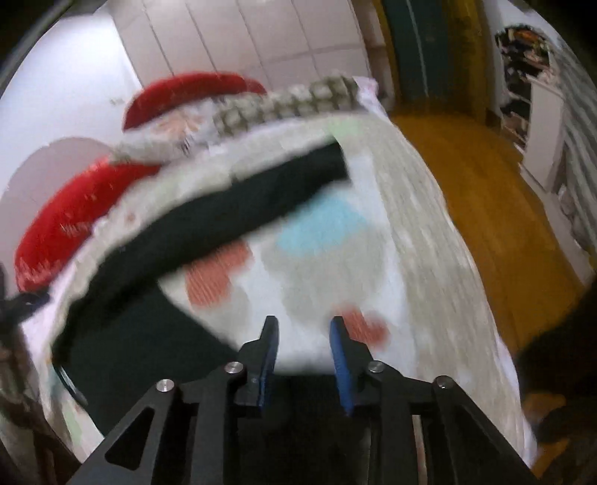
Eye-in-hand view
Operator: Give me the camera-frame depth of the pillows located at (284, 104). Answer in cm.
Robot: around 49.3 cm
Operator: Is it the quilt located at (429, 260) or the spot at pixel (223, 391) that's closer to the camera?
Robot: the spot at pixel (223, 391)
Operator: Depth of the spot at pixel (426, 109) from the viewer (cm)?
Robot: around 164.4 cm
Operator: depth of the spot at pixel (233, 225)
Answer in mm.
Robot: around 261 mm
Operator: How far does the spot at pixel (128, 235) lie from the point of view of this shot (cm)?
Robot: around 40.8 cm
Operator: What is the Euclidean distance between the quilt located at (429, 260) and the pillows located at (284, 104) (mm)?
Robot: around 544 mm
